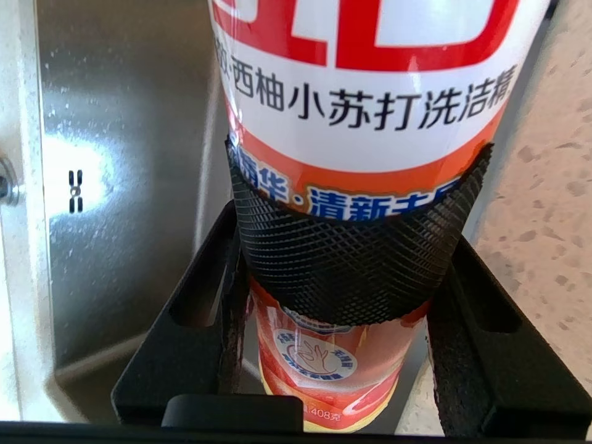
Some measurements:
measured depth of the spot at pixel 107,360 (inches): 20.8
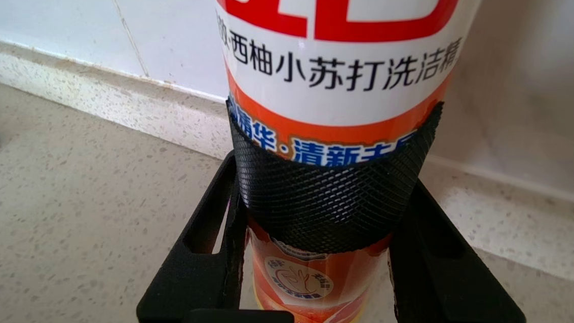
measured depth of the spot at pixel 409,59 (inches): 2.3
